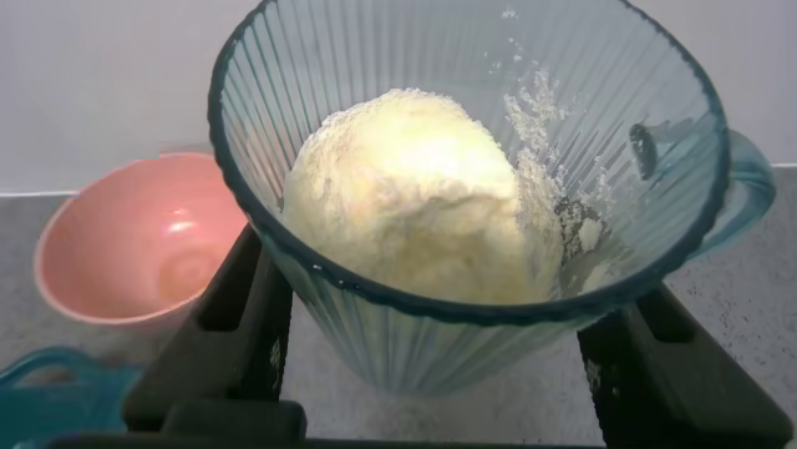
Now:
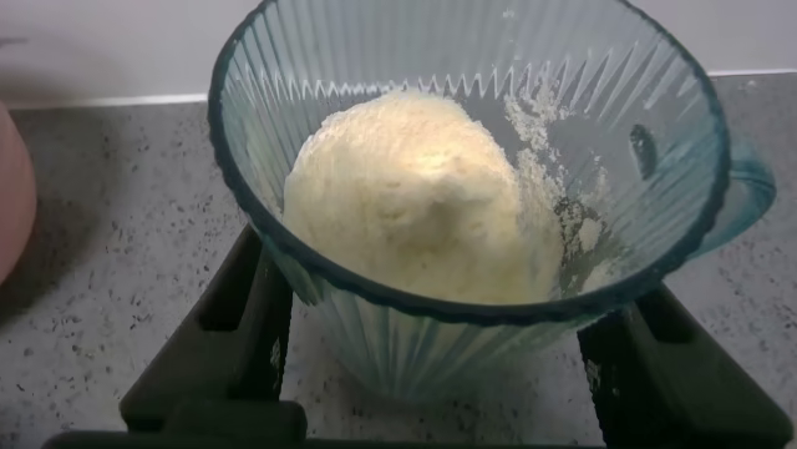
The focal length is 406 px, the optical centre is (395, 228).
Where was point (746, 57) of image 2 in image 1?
hidden
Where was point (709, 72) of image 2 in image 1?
hidden
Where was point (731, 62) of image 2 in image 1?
hidden
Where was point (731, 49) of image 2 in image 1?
hidden
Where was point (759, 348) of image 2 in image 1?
hidden
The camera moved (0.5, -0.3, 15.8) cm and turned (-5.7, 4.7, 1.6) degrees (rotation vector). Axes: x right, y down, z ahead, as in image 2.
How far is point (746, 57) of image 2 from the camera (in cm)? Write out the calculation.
In image 1: hidden, so can't triangulate
Depth ≈ 27.6 cm
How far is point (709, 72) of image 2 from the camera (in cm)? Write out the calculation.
In image 1: hidden, so can't triangulate
Depth ≈ 28.2 cm
